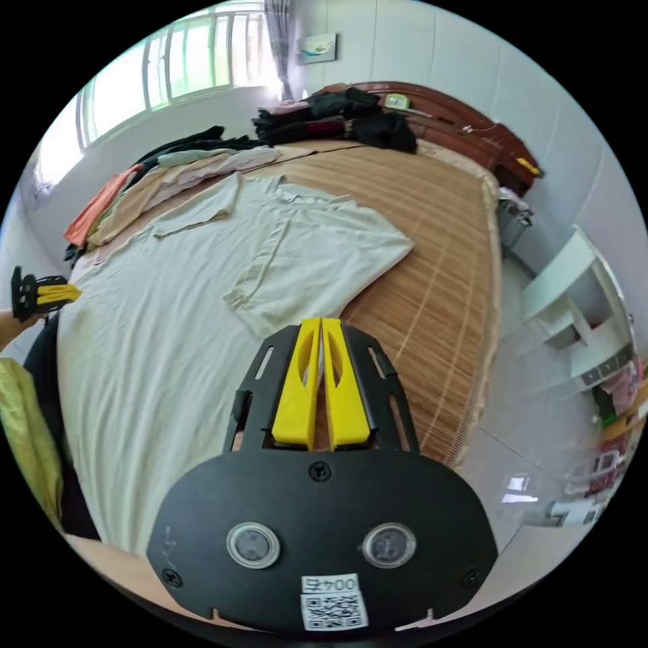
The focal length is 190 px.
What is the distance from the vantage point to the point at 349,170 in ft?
1.546

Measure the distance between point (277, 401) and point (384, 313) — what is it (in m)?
0.175

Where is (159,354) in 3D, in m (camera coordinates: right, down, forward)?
(-0.199, 0.032, 0.172)

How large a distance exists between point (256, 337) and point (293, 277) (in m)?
0.089

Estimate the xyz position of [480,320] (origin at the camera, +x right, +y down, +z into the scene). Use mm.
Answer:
(220, -11, 212)

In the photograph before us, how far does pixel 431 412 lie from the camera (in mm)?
158

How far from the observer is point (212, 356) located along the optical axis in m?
0.176

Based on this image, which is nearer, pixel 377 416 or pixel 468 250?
pixel 377 416

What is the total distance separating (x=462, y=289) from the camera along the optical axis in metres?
0.236

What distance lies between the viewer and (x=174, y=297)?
215 mm

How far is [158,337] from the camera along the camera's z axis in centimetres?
18.3

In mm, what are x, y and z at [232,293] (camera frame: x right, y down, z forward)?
(-117, -43, 218)

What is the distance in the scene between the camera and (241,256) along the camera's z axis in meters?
0.255

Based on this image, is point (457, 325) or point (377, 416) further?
point (457, 325)

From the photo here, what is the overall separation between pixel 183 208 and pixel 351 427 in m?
0.562

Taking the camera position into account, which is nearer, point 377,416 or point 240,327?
point 377,416

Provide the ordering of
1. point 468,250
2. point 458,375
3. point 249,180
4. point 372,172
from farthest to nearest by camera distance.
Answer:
point 372,172 > point 249,180 > point 468,250 > point 458,375

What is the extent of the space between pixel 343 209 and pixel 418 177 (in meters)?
0.484

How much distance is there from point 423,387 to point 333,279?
157 mm

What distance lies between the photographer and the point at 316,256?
0.244 m

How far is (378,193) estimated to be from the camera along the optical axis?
0.380m

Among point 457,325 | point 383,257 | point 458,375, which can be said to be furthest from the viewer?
point 383,257

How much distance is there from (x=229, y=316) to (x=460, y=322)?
28.8cm
